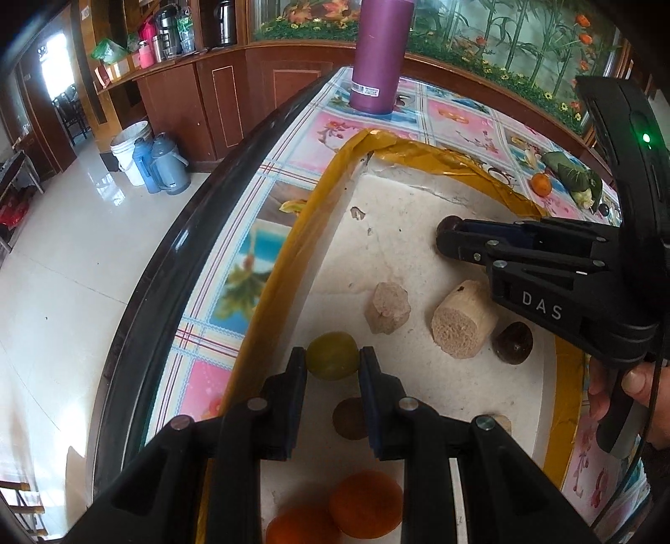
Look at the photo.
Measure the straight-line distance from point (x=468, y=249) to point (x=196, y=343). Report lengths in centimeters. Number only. 17.0
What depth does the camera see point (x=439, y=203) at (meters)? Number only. 0.191
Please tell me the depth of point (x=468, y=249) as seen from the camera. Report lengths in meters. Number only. 0.137
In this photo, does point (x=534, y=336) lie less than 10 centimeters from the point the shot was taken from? No.
